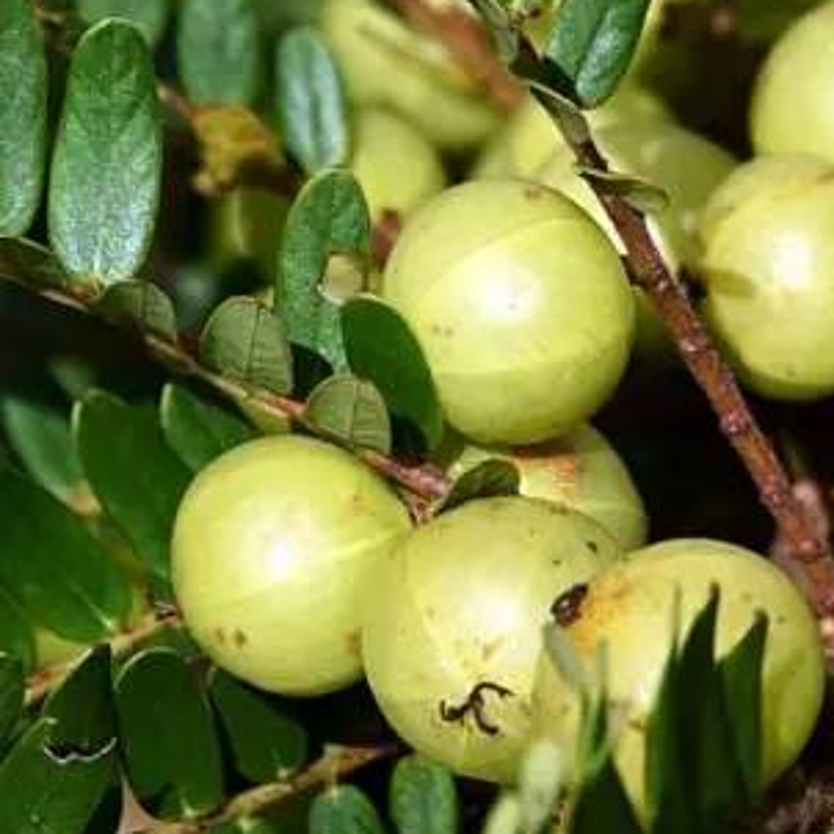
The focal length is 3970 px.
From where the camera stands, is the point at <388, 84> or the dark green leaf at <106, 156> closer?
The dark green leaf at <106, 156>

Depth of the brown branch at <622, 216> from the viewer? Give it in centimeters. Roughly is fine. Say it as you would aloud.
Thirty-one centimetres

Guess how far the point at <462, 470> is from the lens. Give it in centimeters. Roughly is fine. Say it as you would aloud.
Thirty-two centimetres

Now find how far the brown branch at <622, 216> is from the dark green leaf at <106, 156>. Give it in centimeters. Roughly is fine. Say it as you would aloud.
Five centimetres

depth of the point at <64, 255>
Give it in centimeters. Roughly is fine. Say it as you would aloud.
Thirty-three centimetres

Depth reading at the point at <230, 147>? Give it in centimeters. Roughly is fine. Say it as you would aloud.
Thirty-six centimetres

